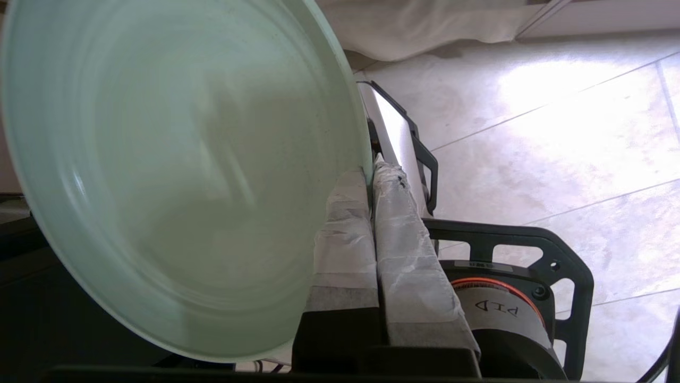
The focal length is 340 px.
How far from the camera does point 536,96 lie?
1.007 m

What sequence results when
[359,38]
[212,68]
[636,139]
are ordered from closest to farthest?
[212,68] < [359,38] < [636,139]

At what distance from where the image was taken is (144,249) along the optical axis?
202mm

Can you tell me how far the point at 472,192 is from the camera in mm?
1153

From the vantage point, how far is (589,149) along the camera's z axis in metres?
0.978

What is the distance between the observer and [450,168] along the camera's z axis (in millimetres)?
1154

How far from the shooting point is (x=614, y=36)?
88.9cm

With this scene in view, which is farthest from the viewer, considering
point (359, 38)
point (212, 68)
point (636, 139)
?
point (636, 139)

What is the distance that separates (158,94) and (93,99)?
33 millimetres

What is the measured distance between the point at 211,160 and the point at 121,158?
0.051m

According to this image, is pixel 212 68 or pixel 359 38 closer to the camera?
pixel 212 68

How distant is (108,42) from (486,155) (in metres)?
1.109

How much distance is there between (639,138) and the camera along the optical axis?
0.927m

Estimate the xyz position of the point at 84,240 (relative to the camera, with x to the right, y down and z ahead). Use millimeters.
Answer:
(-144, 27, 192)

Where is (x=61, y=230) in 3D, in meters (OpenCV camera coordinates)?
(-0.152, 0.020, 0.186)

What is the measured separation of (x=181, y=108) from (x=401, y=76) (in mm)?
1040

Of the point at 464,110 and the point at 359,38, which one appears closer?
the point at 359,38

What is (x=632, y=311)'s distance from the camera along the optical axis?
40.62 inches

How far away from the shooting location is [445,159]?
3.772 feet

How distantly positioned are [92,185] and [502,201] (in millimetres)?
1148

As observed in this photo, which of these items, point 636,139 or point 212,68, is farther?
point 636,139

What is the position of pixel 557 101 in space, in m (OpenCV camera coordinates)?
(0.626, -0.264, 0.987)

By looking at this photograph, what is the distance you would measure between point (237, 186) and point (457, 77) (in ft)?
3.415
